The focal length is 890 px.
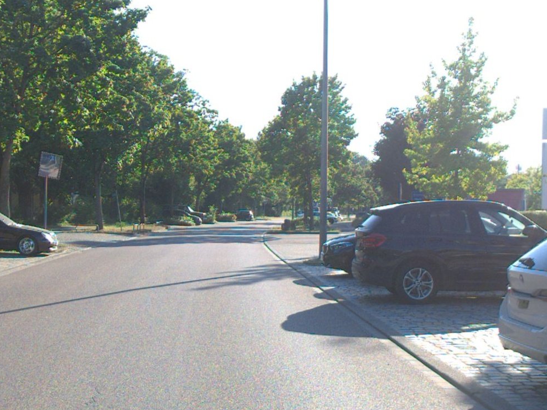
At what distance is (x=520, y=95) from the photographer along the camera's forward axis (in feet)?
135

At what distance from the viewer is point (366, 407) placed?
7262mm

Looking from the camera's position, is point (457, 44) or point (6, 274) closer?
point (6, 274)

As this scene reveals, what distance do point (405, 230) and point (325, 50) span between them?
40.5ft

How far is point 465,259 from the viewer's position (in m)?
15.1

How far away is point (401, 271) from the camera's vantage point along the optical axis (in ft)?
49.6

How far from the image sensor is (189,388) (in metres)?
7.68

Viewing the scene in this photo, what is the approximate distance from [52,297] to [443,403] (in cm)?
972

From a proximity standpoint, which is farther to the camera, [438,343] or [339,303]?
[339,303]

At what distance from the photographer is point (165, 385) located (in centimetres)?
789

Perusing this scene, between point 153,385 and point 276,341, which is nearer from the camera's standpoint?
point 153,385

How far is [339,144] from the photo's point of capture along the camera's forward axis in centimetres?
7649

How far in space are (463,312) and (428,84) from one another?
27.4m

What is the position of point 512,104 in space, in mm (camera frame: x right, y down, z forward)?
(10781, -4340, 41242)

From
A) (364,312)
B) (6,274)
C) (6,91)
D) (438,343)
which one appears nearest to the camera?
(438,343)

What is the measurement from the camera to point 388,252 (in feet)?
49.6

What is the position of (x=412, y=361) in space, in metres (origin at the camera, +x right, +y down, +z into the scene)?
(1.44, 1.56, 9.39)

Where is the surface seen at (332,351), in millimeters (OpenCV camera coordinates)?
(645, 1533, 9837)

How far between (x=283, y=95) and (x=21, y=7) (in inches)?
1434

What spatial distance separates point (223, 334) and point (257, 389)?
10.8 feet

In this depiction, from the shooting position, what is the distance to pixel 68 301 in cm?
1487

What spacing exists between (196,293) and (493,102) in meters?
29.1

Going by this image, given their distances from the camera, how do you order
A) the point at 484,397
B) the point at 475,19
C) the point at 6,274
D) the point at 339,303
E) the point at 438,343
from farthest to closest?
the point at 475,19
the point at 6,274
the point at 339,303
the point at 438,343
the point at 484,397
